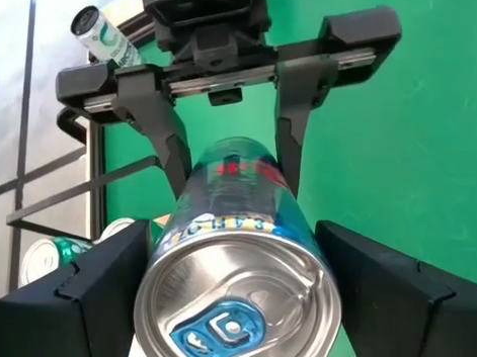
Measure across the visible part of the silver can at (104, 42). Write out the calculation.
Physical size ≈ 5.6 cm
Opposite edges: (93, 54), (118, 29)
Apparent size = √((118 − 93)² + (54 − 29)²) = 35 px
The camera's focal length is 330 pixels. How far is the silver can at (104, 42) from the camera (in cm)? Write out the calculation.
Depth = focal length × physical size ÷ apparent size = 330 × 5.6 ÷ 35 = 52.8 cm
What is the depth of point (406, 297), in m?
0.065
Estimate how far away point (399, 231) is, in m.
0.379
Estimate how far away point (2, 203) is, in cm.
207.1
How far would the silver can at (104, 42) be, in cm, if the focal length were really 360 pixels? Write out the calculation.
Depth = focal length × physical size ÷ apparent size = 360 × 5.6 ÷ 35 = 57.6 cm
